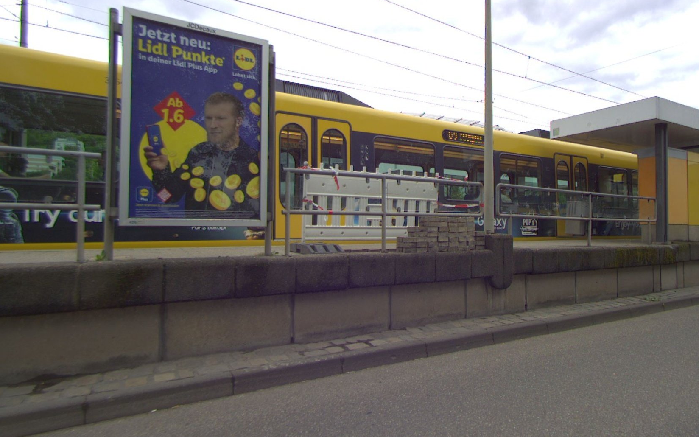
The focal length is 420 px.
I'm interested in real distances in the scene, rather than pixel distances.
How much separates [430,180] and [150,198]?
3703 millimetres

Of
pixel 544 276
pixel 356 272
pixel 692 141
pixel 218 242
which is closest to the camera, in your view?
pixel 356 272

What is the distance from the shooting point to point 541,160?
10.1m

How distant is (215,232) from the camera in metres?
6.36

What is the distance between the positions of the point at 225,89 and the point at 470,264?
3555mm

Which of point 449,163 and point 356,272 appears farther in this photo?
point 449,163

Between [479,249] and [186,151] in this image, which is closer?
[186,151]

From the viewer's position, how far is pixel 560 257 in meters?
6.33

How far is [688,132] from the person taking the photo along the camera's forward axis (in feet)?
30.3

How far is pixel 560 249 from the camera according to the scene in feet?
20.8

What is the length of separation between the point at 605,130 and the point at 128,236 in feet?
32.1

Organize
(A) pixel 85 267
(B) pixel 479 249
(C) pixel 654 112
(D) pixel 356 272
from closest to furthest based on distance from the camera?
1. (A) pixel 85 267
2. (D) pixel 356 272
3. (B) pixel 479 249
4. (C) pixel 654 112

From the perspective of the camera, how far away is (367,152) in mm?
7729

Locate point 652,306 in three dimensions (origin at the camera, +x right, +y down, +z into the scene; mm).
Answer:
(4955, 1387, 6635)

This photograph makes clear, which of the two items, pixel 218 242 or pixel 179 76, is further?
pixel 218 242

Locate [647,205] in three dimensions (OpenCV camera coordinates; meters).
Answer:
(6.19, -0.25, 8.40)

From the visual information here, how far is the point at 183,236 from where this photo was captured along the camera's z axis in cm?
619

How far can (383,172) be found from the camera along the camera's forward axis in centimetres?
584

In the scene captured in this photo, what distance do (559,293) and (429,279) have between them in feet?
8.80

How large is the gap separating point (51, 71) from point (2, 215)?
6.03ft

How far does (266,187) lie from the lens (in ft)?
14.2

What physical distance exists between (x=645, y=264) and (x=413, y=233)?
5.54 meters

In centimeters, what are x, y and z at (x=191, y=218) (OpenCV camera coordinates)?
(-147, 0, 397)
